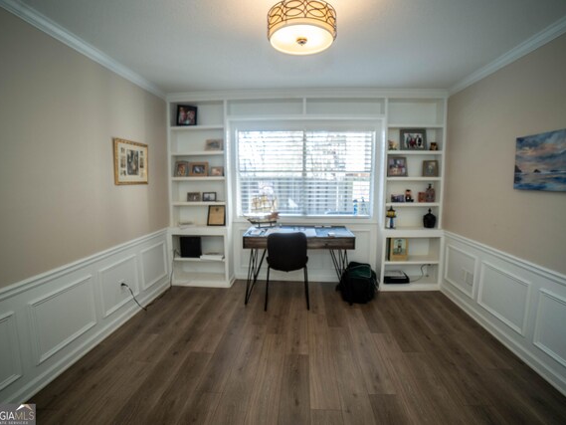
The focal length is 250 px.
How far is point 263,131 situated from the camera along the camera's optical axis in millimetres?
3484

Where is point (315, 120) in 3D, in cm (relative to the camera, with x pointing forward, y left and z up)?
(336, -45, 123)

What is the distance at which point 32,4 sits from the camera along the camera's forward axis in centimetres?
166

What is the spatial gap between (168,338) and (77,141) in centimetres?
185

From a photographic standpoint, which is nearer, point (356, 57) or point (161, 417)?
point (161, 417)

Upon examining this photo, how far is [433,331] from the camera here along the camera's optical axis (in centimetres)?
237

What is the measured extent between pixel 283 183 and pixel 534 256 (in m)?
2.69

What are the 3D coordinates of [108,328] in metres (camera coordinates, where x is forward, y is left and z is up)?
(2.41, 1.63, -1.10)

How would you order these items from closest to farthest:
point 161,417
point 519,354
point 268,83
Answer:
point 161,417 < point 519,354 < point 268,83

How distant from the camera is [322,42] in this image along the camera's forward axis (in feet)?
5.01

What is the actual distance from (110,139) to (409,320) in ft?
11.3

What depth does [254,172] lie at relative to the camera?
3.56 meters

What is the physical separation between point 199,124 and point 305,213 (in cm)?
191

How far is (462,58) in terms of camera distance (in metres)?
2.26

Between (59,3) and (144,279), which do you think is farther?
(144,279)

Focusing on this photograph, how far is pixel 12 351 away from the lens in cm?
164

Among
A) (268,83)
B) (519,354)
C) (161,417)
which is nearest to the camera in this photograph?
(161,417)

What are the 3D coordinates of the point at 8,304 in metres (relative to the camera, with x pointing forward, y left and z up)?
(1.62, 1.71, -0.57)

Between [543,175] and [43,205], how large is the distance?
366 centimetres

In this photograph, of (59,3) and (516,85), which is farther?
(516,85)

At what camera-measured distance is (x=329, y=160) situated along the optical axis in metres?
3.47

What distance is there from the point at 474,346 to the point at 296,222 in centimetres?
230

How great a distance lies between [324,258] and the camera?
3544 mm
